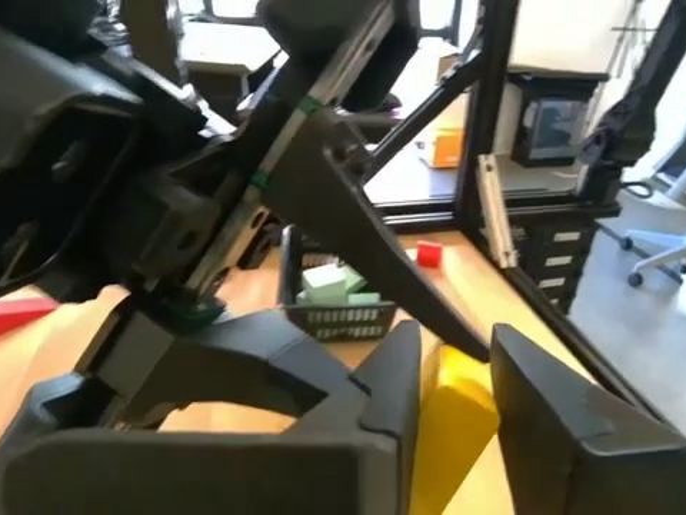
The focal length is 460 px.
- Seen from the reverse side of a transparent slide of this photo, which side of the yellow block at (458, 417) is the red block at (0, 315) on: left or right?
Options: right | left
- right
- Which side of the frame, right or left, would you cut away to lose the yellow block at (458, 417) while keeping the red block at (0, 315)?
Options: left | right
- right
